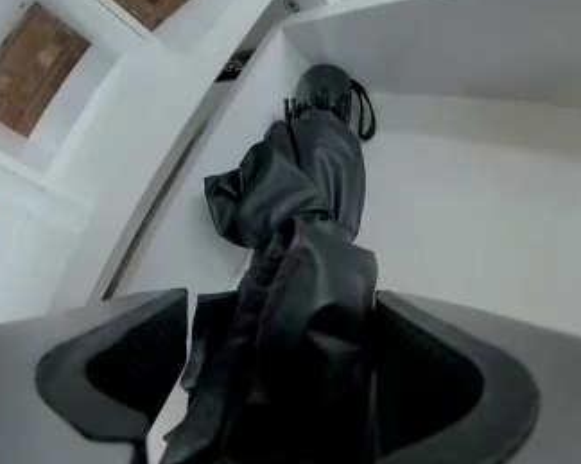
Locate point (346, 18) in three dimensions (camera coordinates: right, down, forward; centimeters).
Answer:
(3.8, -12.9, 13.2)

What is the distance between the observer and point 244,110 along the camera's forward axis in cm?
15.8

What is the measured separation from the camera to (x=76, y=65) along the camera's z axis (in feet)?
1.516

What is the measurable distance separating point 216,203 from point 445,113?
0.155 meters

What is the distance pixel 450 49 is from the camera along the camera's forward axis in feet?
0.387

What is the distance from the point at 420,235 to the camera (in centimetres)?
15.1

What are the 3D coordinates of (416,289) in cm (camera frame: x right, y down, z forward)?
(6.8, 3.3, 14.6)

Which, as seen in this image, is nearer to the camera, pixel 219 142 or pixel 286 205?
pixel 286 205

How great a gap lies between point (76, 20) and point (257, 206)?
0.584m

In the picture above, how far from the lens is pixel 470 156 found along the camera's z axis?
14.2cm

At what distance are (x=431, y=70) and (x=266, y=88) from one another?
0.364ft

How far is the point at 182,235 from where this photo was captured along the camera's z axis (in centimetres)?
14.8

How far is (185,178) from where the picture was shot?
0.467 ft

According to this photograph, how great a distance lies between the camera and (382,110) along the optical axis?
0.599 ft

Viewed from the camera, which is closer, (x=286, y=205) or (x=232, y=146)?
(x=286, y=205)

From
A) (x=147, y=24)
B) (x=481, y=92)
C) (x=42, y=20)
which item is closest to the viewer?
(x=481, y=92)

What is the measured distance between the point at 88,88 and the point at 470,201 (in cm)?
71.2

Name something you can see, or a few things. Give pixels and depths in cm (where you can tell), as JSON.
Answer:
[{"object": "folded black umbrella", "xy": [305, 208], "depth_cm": 12.9}, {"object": "open drawer", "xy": [558, 226]}]
